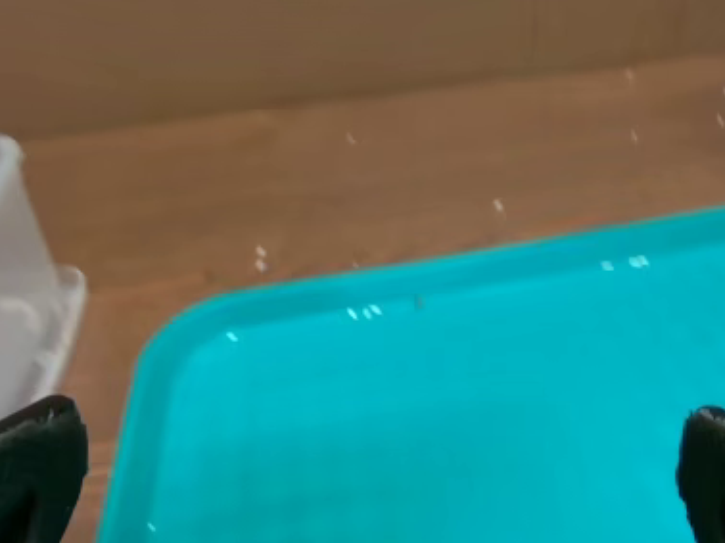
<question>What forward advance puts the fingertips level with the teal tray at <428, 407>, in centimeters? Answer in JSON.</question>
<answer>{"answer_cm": 13.9}</answer>
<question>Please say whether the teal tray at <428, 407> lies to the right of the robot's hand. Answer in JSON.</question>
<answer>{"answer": true}</answer>
